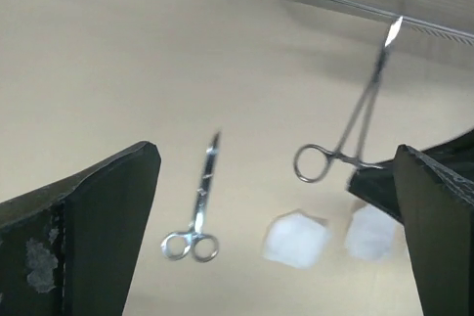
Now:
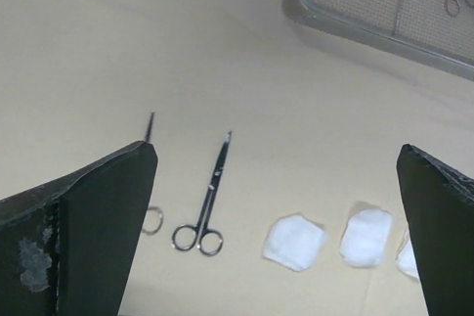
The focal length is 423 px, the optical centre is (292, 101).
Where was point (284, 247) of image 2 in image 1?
[284, 246]
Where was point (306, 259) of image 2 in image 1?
[308, 257]
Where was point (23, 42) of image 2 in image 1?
out of view
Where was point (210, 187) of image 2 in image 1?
[200, 191]
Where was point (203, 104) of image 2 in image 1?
[185, 103]
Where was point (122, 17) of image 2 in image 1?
[82, 11]
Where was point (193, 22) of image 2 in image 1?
[165, 9]
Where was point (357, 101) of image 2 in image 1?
[360, 84]
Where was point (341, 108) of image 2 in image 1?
[342, 93]
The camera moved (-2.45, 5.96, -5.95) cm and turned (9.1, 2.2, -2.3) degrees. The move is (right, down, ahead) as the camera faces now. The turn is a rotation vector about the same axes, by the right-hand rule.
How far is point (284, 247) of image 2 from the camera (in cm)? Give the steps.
In image 1: (284, 246)
Lens distortion: small
Corrected for the turn = (284, 246) rotated by (-9.1, -2.2, 2.3) degrees = (259, 326)
Disparity in y = 326 - 247 = 79 px
Pixels from centre = 326 - 101 = 225 px
Depth = (focal length * move down - pixels from centre * move ahead) / disparity = (423 * 5.96 - 225 * (-5.95)) / 79 = (2521.08 - (-1338.75)) / 79 = 3859.83 / 79 = 48.9 cm
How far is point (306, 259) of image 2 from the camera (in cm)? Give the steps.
In image 1: (308, 257)
Lens distortion: small
Corrected for the turn = (308, 257) rotated by (-9.1, -2.2, 2.3) degrees = (284, 339)
Disparity in y = 339 - 259 = 80 px
Pixels from centre = 339 - 101 = 238 px
Depth = (focal length * move down - pixels from centre * move ahead) / disparity = (423 * 5.96 - 238 * (-5.95)) / 80 = (2521.08 - (-1416.1)) / 80 = 3937.18 / 80 = 49.2 cm
